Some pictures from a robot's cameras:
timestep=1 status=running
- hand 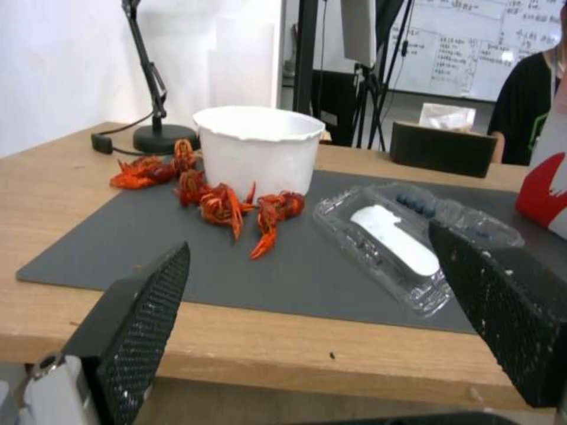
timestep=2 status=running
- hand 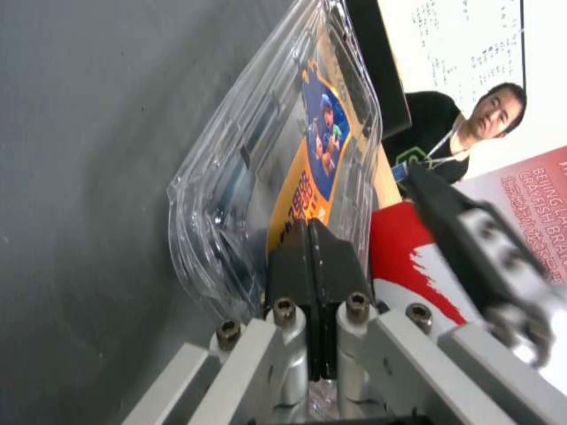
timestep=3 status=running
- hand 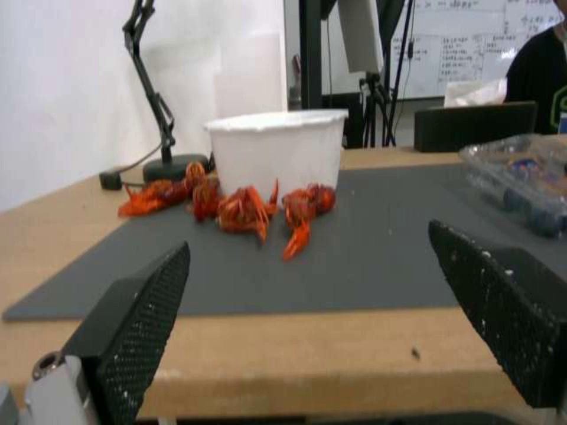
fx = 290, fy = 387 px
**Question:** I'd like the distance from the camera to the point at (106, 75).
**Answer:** 76.6 centimetres.

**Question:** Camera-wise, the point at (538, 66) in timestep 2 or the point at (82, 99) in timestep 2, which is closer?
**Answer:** The point at (82, 99) in timestep 2.

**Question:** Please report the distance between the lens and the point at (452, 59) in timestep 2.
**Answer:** 231.7 centimetres.

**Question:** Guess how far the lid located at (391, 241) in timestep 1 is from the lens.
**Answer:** 35.2 centimetres.

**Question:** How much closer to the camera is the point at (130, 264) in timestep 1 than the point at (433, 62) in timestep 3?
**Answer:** 210.2 centimetres.

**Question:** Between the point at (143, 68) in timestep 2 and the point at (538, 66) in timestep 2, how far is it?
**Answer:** 305.1 centimetres.

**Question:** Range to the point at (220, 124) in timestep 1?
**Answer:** 55.9 centimetres.

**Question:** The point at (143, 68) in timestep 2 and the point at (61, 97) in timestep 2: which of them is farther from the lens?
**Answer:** The point at (143, 68) in timestep 2.

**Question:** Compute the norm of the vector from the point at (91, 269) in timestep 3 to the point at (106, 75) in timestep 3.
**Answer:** 63.8 centimetres.

